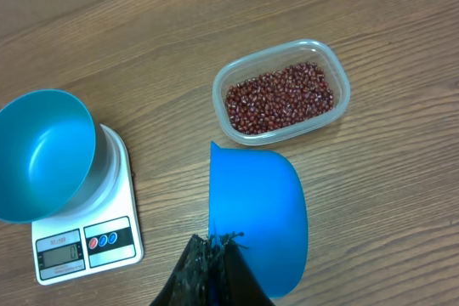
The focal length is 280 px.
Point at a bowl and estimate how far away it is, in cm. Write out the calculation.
Location: (274, 59)
Opposite edges: (217, 113), (343, 71)
Span in pixels = √((343 - 217)² + (113 - 71)²) = 133 px
True span ≈ 16.0 cm
Distance from the camera = focal length · true span / span in pixels = 280 · 16.0 / 133 = 33.7 cm
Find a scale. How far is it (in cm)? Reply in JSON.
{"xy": [87, 238], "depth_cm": 37.4}
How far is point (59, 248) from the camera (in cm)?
37.6
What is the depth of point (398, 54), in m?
0.402
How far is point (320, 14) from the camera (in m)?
0.443
